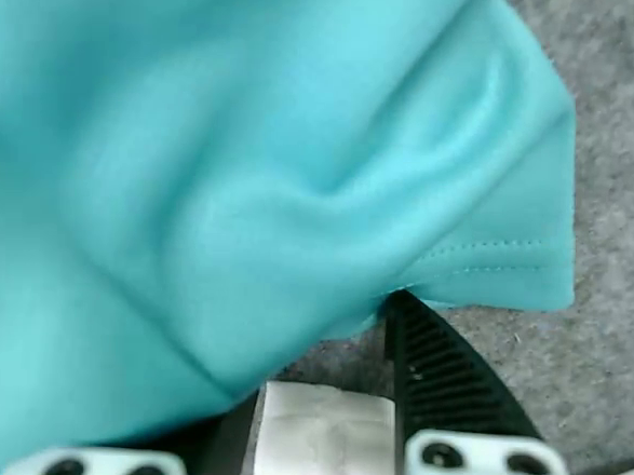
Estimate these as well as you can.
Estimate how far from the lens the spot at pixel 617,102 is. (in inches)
4.6 in
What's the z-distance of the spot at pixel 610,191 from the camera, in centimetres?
12.3 cm
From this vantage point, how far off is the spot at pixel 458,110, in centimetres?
9.7 cm
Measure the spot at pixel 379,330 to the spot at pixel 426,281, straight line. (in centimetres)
2.1 cm
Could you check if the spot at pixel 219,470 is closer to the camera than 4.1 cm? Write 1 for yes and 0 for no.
0
